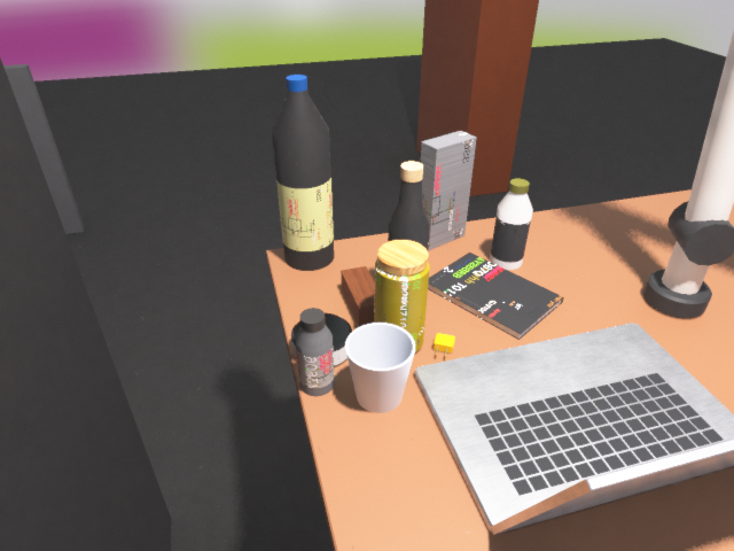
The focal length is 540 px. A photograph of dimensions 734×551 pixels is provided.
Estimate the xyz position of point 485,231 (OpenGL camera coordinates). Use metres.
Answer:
(0.228, 0.085, -1.041)

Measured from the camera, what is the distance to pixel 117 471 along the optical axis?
0.960m

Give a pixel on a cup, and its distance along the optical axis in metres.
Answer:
[380, 354], 0.704 metres

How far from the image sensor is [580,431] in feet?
2.103

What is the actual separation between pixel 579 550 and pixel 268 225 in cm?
218.3

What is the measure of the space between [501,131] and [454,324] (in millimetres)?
2033

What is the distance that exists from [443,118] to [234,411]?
6.188 ft

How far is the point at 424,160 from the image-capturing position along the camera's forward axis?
2.975 ft

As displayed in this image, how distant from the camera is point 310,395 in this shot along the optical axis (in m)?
0.701

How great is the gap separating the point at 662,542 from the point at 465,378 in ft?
0.889

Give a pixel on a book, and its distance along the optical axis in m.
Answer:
(494,294), 0.858 m

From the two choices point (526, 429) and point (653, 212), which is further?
point (653, 212)

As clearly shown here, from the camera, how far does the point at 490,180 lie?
9.085 ft

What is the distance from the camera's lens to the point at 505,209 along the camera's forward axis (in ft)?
2.895

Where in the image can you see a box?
(446,185)

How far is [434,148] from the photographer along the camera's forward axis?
87.8 cm

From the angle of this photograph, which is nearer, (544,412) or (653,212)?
(544,412)

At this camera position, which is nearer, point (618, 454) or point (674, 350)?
point (618, 454)

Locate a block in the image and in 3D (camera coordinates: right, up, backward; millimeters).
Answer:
[359,294], at (-11, -28, -817)

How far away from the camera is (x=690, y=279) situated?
2.643 ft

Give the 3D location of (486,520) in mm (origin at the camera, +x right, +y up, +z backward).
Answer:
(122, -250, -553)
